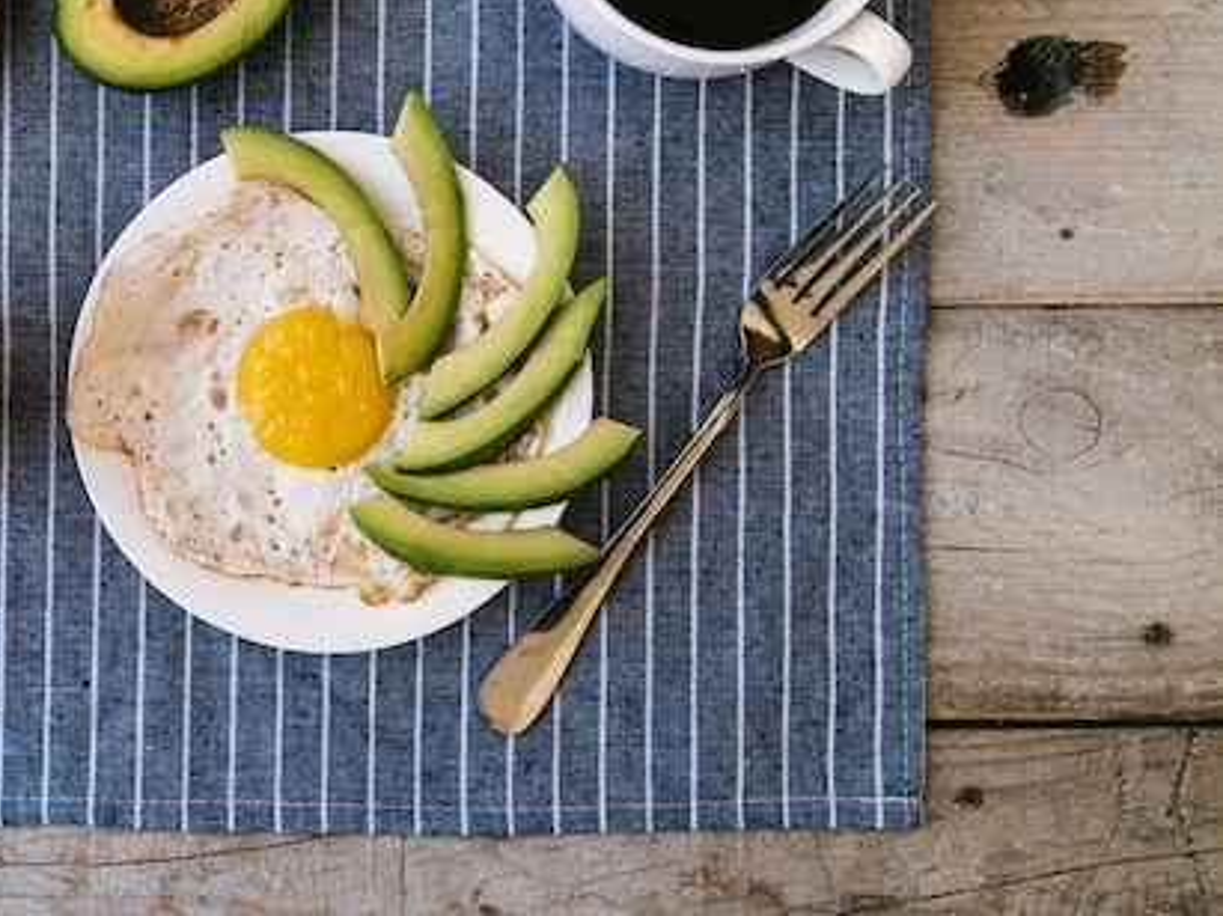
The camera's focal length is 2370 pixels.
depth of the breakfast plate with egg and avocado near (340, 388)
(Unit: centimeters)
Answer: 64.4 cm.
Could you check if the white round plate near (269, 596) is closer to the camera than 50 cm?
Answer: No.
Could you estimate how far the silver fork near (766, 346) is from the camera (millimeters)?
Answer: 666 mm.
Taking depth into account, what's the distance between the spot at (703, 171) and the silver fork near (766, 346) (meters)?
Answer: 0.053 m.
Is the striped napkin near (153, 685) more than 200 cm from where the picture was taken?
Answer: No.
